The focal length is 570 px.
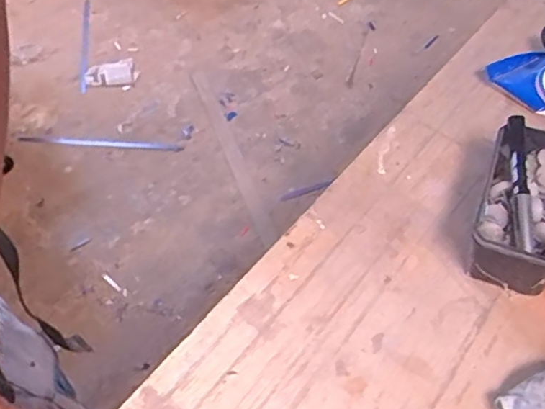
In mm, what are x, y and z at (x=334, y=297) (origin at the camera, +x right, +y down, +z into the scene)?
(53, 78, 481)

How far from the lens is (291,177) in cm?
159.9

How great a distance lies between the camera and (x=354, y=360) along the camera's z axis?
0.44 meters

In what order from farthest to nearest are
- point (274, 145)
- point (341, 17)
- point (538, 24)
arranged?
point (341, 17) → point (274, 145) → point (538, 24)

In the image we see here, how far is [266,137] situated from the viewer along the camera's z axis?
1.66 m

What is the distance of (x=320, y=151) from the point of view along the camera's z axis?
1619 millimetres

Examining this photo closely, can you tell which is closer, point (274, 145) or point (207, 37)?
point (274, 145)

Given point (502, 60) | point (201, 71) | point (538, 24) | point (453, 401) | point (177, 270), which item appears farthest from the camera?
point (201, 71)

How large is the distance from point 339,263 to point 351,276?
1.6cm

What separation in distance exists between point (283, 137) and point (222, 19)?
706 millimetres

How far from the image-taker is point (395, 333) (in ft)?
1.49

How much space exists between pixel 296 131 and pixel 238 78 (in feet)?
0.98

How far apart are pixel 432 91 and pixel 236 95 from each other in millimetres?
1214

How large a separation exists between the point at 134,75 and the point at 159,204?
534 mm

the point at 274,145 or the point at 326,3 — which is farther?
the point at 326,3

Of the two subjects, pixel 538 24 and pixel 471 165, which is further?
pixel 538 24

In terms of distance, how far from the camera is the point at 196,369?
449 millimetres

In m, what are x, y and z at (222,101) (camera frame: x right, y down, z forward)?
(-0.148, -0.315, 1.775)

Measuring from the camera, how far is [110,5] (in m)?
2.09

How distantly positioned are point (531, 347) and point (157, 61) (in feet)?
5.46

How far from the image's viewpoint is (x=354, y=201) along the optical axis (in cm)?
53.9

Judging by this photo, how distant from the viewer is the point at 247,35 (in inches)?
79.34

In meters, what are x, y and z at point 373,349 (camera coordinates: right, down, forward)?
(0.080, 0.114, 0.446)
